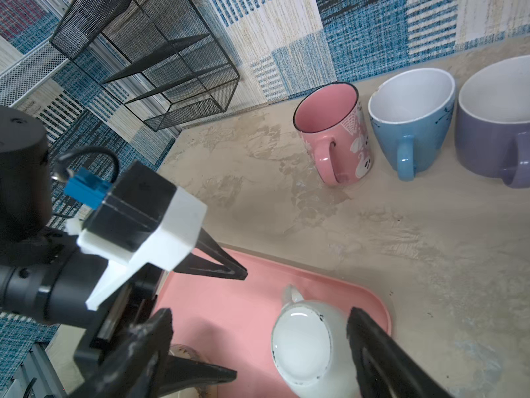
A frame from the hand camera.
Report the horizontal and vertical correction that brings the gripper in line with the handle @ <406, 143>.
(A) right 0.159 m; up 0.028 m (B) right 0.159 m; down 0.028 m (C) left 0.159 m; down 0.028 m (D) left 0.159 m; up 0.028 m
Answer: (A)
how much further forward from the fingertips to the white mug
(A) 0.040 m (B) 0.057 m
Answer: (A)
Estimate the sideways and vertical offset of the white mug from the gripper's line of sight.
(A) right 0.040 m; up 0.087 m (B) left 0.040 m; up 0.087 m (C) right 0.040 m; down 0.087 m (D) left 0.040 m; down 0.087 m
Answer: (C)
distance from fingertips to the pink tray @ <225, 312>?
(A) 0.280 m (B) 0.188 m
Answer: (A)
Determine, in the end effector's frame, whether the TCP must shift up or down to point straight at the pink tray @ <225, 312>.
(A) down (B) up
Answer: (A)
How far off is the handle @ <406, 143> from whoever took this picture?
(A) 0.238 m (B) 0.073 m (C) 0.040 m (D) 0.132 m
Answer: (A)
